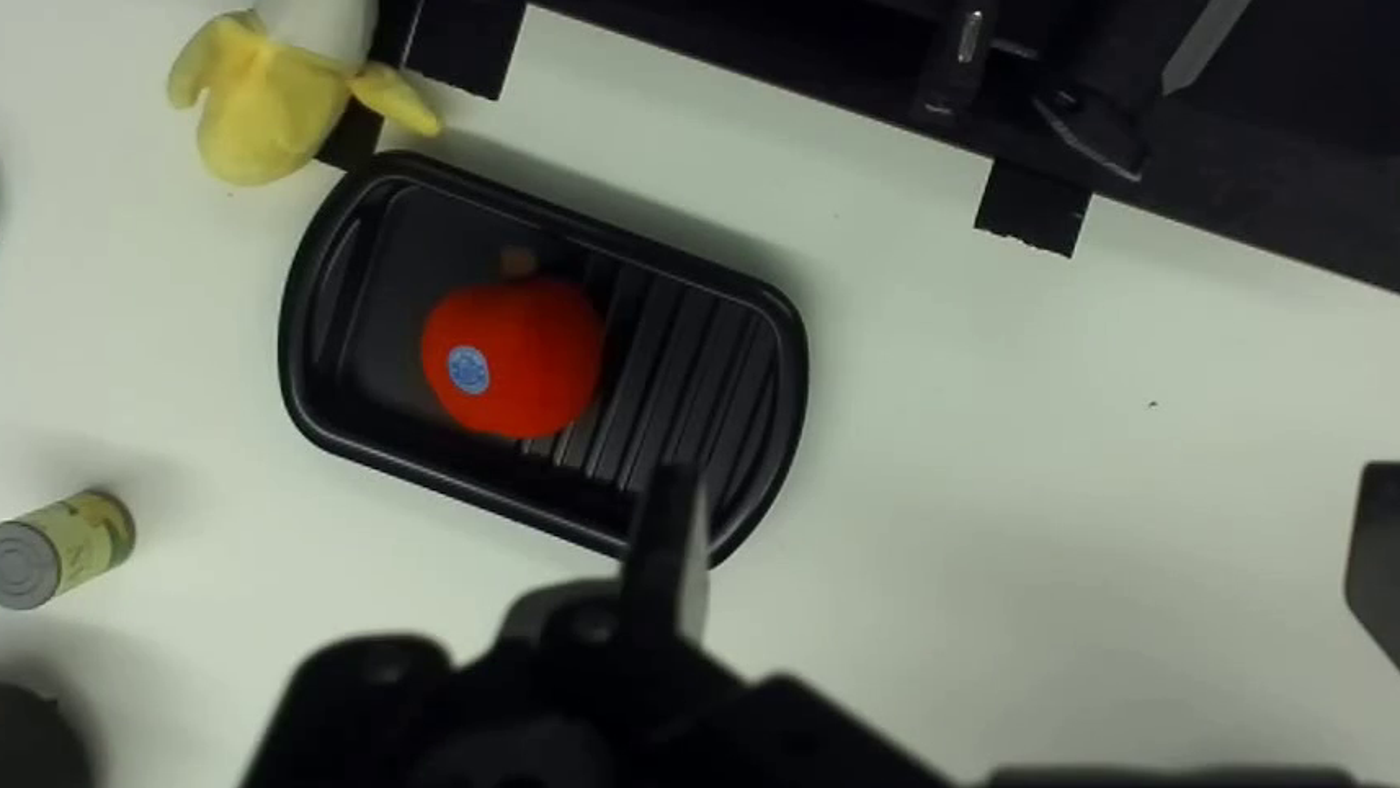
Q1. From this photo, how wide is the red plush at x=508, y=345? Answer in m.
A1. 0.078 meters

